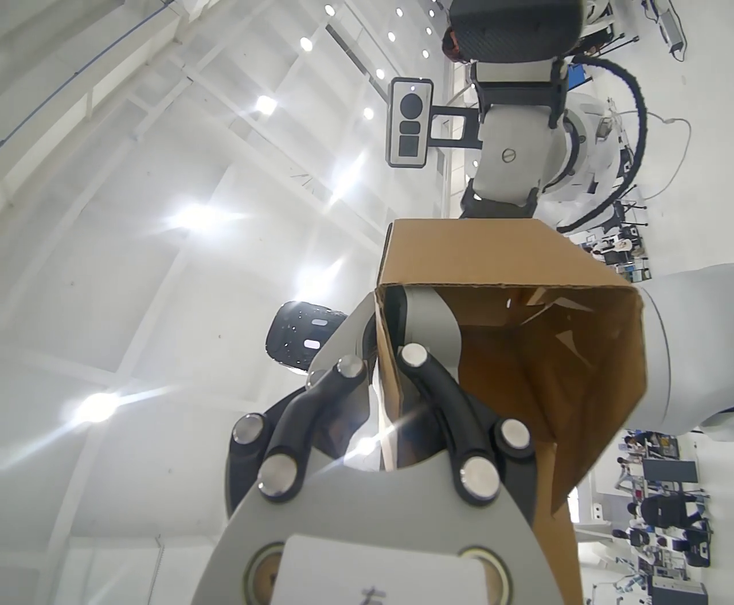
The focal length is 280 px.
Locate a carton and estimate the distance from the camera (m).
(486, 258), 0.10 m
Give me the depth of the spot at (205, 110). Reply in plain English.
Roughly 3.43 m.
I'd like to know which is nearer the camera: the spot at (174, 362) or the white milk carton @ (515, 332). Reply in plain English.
There isn't a white milk carton in this view.
